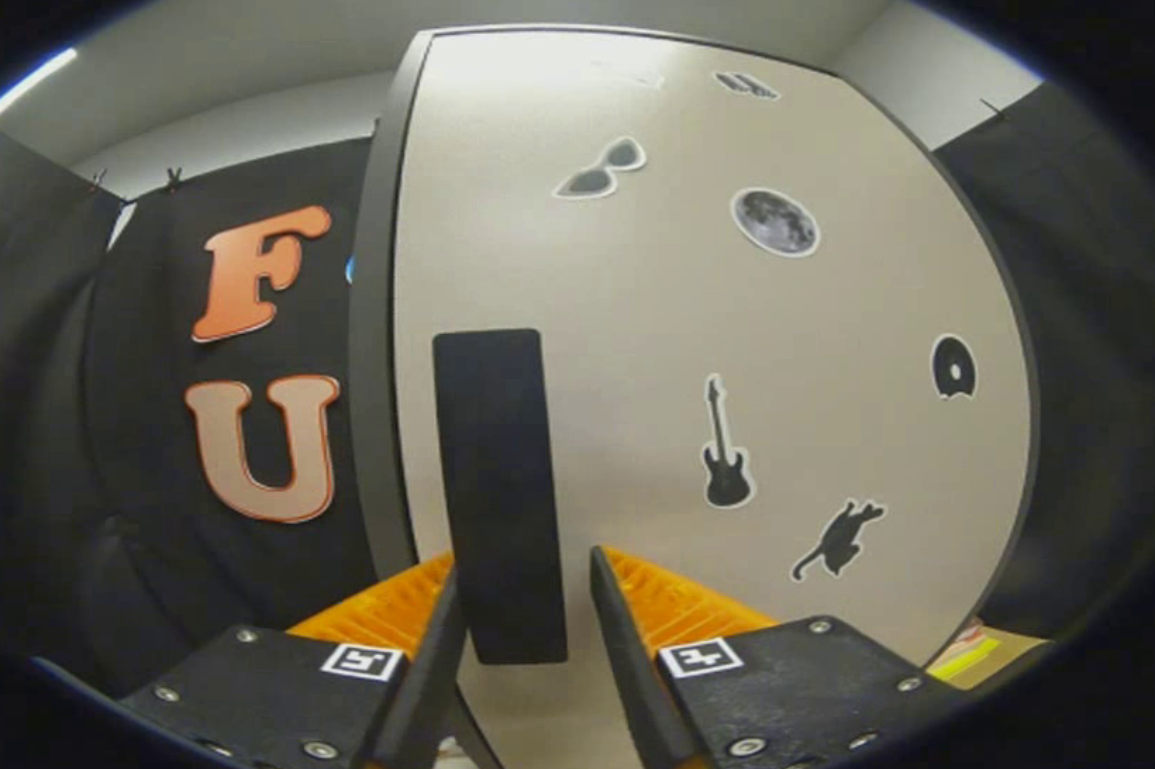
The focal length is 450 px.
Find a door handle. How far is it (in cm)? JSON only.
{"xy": [497, 495], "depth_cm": 12.7}
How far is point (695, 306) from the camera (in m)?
0.176
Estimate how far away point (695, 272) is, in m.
0.179
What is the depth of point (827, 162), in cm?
19.8
